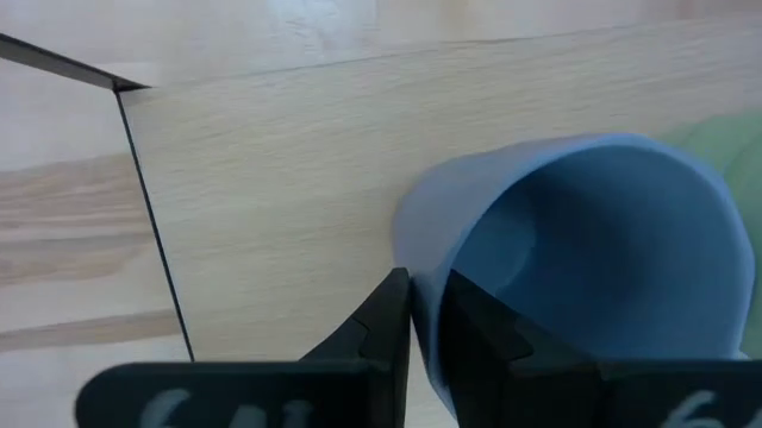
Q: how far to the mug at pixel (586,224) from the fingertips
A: The gap from the gripper tips to the mug at pixel (586,224) is around 0.079 metres.
